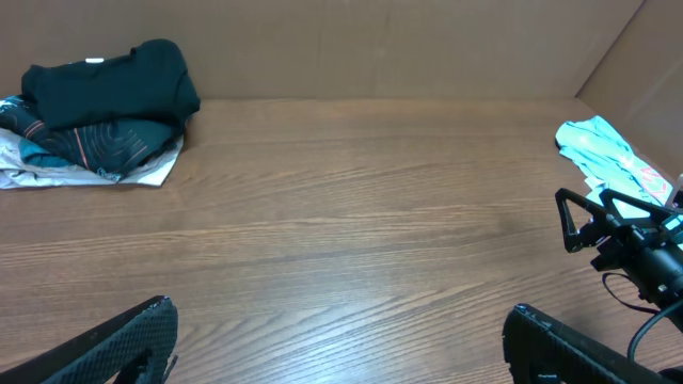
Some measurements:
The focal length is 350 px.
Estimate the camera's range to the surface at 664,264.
36.7 cm.

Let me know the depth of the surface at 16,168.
54.4 cm.

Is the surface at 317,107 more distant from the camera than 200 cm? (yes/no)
No.

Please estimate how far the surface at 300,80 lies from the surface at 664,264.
71.8 cm.

